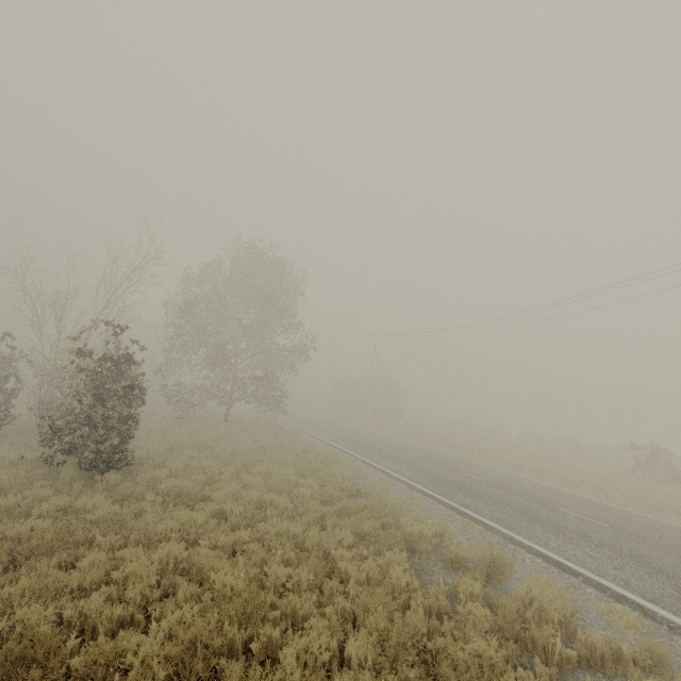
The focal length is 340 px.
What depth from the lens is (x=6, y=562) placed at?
20.4 feet

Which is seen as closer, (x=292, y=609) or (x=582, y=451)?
(x=292, y=609)

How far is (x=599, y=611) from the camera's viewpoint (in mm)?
6293

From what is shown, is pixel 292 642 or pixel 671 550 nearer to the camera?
pixel 292 642

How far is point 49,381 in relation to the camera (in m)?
16.0

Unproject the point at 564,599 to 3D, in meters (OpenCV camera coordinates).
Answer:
(4.32, 5.00, 6.57)

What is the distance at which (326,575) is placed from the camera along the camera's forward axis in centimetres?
691

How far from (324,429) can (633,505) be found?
789 inches

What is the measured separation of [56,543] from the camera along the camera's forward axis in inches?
249

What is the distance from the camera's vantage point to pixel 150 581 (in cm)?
539

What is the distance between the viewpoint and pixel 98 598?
511 cm

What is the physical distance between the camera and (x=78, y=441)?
9.82 meters

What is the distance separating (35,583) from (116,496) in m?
4.01

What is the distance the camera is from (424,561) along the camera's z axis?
7625mm

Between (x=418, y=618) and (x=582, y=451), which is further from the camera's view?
(x=582, y=451)

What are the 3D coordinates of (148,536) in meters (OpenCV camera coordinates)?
(-4.04, 4.13, 7.16)

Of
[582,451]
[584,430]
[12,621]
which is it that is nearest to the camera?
[12,621]

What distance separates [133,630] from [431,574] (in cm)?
541

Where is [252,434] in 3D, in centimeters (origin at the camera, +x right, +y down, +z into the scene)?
(-556, 596, 2155)

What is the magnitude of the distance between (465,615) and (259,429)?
20.9 m

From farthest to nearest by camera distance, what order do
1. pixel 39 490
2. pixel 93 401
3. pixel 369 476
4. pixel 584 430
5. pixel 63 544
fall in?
pixel 584 430, pixel 369 476, pixel 93 401, pixel 39 490, pixel 63 544

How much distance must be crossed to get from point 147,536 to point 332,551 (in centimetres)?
391
